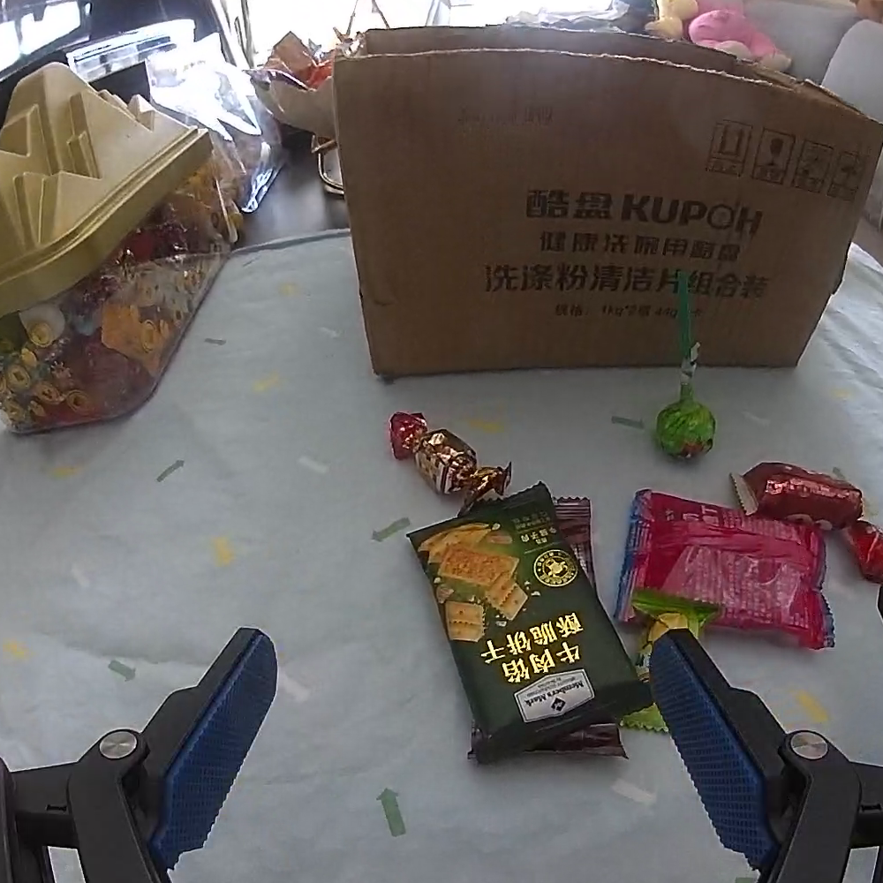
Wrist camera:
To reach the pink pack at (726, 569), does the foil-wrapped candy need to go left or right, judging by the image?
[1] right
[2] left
1
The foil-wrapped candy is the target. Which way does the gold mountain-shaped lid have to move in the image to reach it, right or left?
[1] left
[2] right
2
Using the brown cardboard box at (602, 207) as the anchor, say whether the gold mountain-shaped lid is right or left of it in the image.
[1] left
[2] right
1
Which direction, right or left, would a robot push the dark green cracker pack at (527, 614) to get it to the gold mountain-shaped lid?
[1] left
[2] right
1
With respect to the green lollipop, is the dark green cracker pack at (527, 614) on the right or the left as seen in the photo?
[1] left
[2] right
1
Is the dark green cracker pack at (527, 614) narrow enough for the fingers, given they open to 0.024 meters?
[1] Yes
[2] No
2
